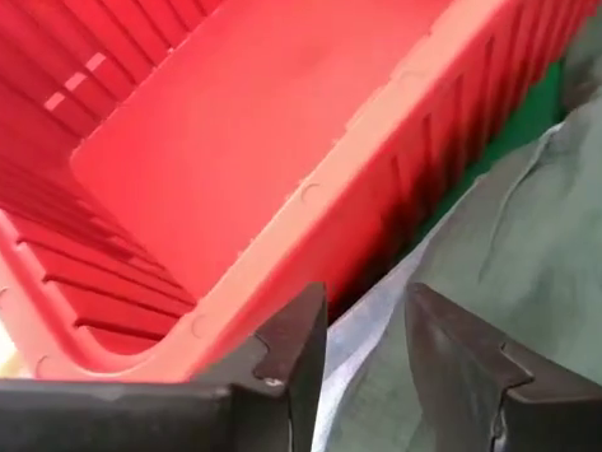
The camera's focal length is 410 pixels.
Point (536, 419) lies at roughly 4.8 centimetres from the camera.
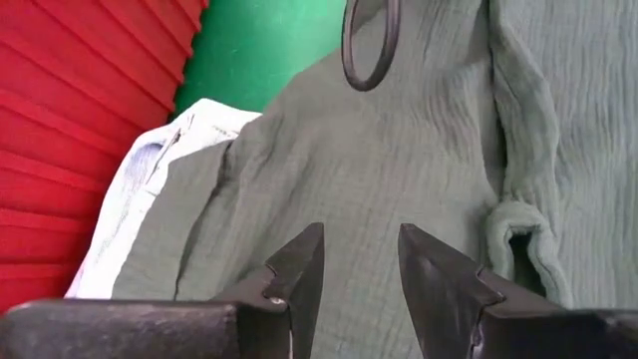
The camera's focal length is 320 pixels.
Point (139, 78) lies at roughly 27.1 centimetres from the camera.
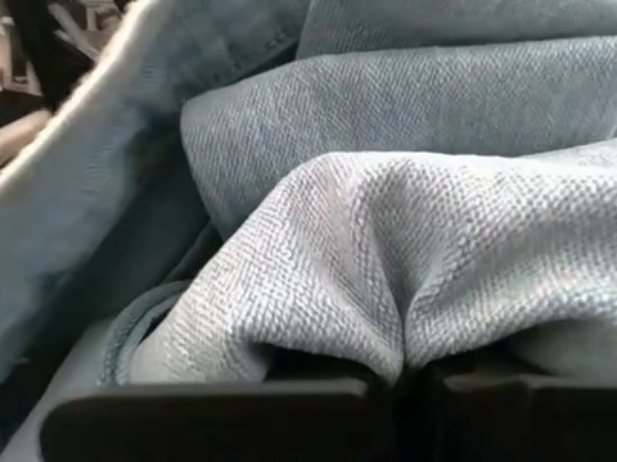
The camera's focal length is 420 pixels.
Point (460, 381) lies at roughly 5.6 centimetres from the camera.
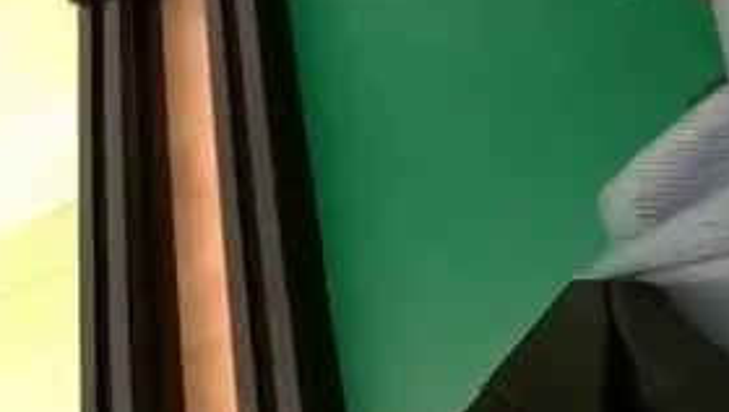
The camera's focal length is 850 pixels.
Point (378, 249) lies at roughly 23.0 centimetres from the camera.
